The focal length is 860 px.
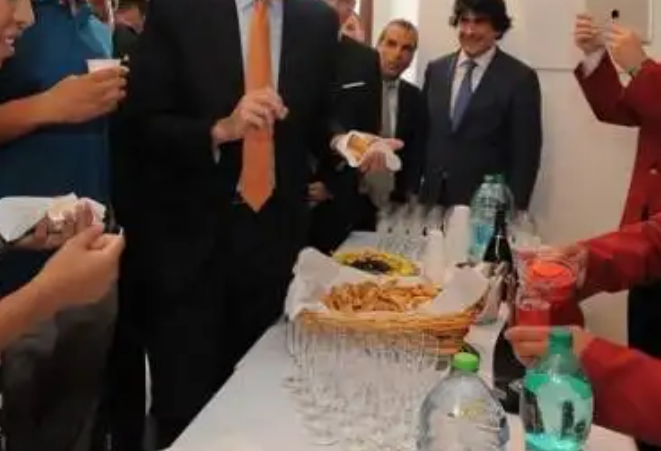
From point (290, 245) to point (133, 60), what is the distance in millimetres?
670

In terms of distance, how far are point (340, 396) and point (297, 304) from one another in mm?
362

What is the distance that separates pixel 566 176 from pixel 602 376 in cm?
386

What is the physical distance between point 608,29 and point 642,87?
36cm

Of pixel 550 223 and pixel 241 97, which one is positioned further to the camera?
pixel 550 223

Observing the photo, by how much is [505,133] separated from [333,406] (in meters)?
3.23

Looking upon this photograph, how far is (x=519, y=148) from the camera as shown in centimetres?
460

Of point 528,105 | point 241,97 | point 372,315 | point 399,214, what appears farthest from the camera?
point 528,105

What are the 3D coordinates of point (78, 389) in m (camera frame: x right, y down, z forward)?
(-0.64, 0.41, 2.18)

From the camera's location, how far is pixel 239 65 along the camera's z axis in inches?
91.1

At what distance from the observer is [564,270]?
1.70m

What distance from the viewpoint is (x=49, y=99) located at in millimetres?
1774

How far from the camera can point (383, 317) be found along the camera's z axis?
6.05ft

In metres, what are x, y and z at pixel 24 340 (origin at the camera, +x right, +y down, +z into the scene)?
(-0.71, 0.26, 1.99)

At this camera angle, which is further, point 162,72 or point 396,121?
point 396,121

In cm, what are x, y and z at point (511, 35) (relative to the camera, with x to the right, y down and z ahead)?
(110, -117, 527)

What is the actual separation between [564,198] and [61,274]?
4285mm

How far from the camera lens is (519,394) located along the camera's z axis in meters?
1.70

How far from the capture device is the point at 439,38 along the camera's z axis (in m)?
6.04

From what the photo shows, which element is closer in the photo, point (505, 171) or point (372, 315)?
point (372, 315)

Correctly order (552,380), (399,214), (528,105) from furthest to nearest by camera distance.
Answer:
1. (528,105)
2. (399,214)
3. (552,380)

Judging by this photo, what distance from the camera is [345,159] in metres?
2.35

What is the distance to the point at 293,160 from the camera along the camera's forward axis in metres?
2.39
